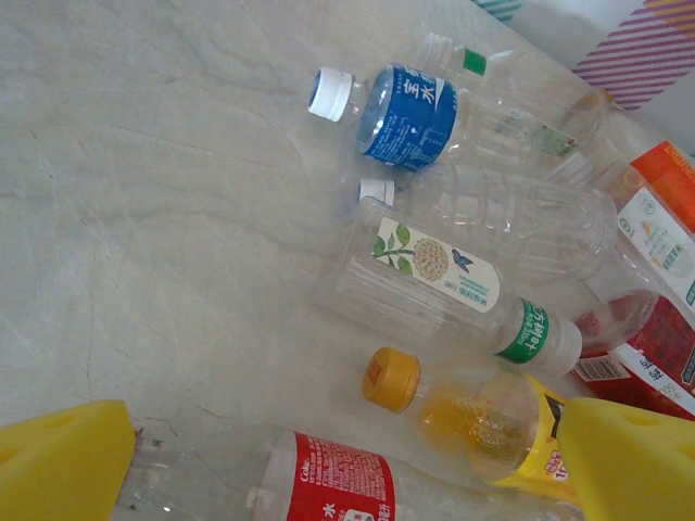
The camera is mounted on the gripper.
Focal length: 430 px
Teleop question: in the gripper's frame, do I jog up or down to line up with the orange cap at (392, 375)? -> You'd move down.
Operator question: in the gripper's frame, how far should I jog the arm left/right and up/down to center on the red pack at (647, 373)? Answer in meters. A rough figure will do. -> Move the gripper 0.18 m to the right and 0.10 m down.
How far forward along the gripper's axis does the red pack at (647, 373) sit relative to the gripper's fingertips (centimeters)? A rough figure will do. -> That'd be 13 cm.
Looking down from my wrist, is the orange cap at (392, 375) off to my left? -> No.
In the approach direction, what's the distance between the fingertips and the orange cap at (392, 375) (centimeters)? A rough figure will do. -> Around 10 cm forward.
